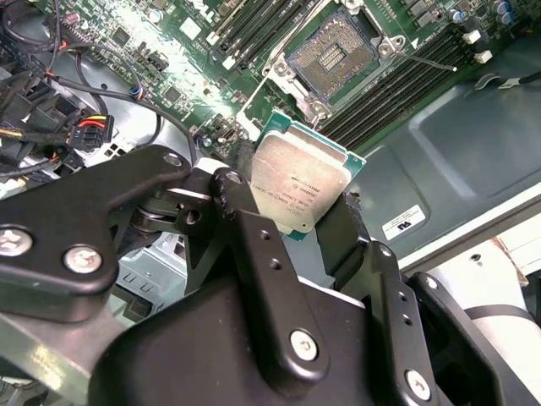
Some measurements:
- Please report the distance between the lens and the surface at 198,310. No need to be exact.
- 7 cm
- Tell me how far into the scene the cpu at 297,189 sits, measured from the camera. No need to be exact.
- 15 cm
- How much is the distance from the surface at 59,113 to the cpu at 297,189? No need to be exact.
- 20 cm
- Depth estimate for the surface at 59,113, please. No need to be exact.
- 24 cm
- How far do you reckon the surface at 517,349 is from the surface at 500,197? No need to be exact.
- 21 cm
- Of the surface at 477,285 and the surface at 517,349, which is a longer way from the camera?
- the surface at 477,285
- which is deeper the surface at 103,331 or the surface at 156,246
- the surface at 156,246
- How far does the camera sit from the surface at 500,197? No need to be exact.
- 19 cm
